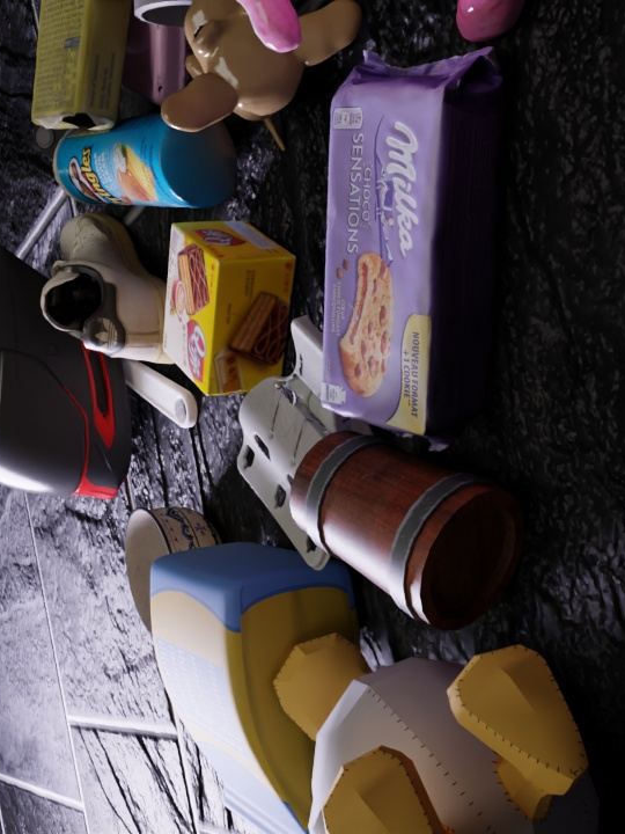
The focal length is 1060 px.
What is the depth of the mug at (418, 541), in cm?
59.4
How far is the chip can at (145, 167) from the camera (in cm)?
84.4
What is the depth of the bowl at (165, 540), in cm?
91.5
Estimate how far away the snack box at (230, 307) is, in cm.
77.1
